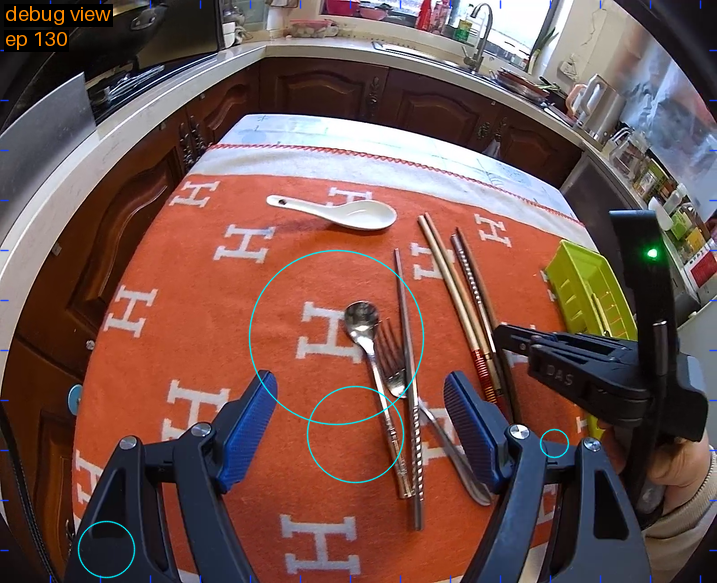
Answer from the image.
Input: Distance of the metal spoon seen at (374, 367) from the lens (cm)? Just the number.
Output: 18.6
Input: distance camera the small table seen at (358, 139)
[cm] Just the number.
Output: 36.5
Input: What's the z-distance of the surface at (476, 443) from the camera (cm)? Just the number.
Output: 7.8
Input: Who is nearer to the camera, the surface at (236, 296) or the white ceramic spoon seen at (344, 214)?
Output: surface at (236, 296)
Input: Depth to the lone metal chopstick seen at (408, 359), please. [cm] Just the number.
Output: 18.9
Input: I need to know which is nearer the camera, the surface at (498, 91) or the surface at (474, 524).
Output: surface at (474, 524)
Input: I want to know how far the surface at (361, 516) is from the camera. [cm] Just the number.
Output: 13.5
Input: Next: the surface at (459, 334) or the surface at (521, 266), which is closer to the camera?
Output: surface at (459, 334)
